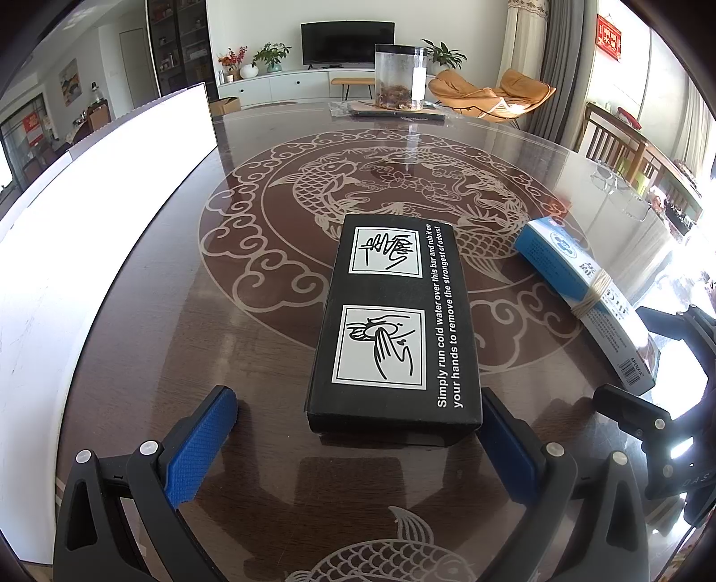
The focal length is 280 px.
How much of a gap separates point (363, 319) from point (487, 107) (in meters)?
1.89

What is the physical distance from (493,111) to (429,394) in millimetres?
1950

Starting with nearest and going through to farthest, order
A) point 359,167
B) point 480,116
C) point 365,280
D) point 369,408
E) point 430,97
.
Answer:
point 369,408
point 365,280
point 359,167
point 480,116
point 430,97

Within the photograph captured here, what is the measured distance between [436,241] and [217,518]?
0.509ft

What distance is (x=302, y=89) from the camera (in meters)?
1.96

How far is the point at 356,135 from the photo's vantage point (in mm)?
284

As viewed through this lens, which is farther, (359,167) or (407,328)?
(359,167)

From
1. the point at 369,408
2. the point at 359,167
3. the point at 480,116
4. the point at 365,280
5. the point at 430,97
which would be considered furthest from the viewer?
the point at 430,97

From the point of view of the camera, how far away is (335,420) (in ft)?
0.26

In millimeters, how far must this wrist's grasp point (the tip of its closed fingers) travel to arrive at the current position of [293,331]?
37

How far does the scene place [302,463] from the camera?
0.317 feet

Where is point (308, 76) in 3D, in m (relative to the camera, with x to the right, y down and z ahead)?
(-0.390, -2.199, 1.846)

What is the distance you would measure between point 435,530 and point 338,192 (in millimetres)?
222

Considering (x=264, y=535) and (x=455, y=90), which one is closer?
(x=264, y=535)

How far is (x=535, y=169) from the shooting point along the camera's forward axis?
10.32 inches

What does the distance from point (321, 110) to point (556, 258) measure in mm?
434

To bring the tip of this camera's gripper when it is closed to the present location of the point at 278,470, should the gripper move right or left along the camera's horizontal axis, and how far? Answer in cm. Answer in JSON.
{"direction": "left", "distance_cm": 2.9}

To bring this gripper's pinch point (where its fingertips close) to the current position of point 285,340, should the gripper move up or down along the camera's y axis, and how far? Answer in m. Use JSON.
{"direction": "up", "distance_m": 0.021}

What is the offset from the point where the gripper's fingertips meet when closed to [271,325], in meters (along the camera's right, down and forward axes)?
(-0.039, -0.028, 0.003)

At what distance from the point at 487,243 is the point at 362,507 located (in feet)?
0.56

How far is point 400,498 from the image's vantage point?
8.8 centimetres

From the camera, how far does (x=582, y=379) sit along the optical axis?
0.357 ft

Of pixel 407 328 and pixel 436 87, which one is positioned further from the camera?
pixel 436 87

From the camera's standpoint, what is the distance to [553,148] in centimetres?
35.1

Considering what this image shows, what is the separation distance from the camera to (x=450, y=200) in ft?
0.65

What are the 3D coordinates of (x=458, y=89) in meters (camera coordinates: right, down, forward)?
(0.744, -1.525, 1.313)

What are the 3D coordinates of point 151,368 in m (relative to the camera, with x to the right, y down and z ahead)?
(-0.108, 0.031, 0.119)
